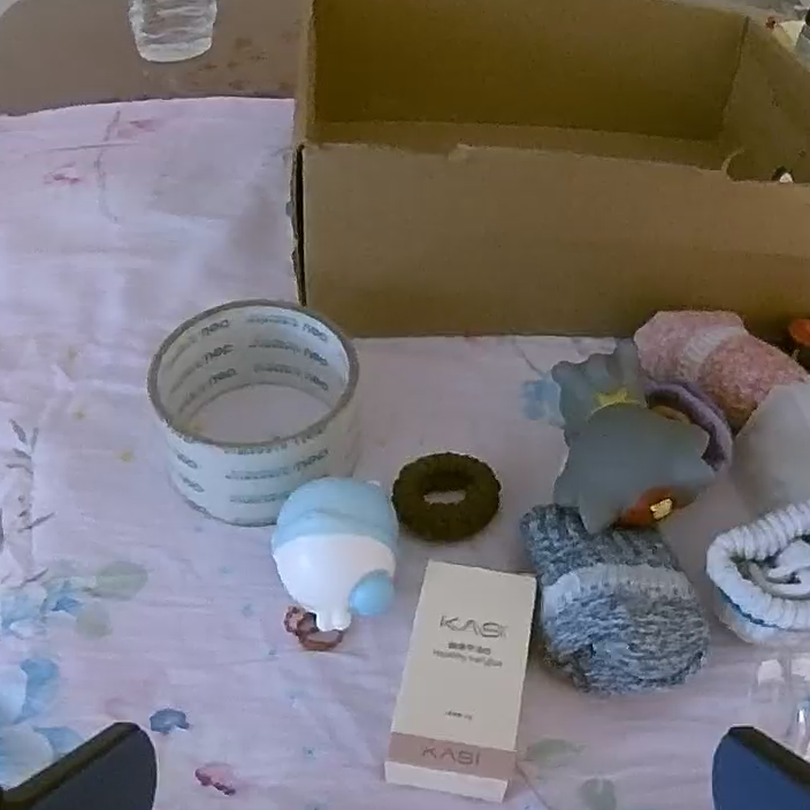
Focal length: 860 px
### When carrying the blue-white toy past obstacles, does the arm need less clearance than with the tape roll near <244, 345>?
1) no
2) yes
2

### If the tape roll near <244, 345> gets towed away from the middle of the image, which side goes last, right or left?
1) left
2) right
2

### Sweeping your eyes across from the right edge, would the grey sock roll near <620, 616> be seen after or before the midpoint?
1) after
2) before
2

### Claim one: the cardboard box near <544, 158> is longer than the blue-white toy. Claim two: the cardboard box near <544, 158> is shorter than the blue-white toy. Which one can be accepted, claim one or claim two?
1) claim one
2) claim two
1

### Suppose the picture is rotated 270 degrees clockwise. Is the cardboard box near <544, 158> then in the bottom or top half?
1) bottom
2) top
2

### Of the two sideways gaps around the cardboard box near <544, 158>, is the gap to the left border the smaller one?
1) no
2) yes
1

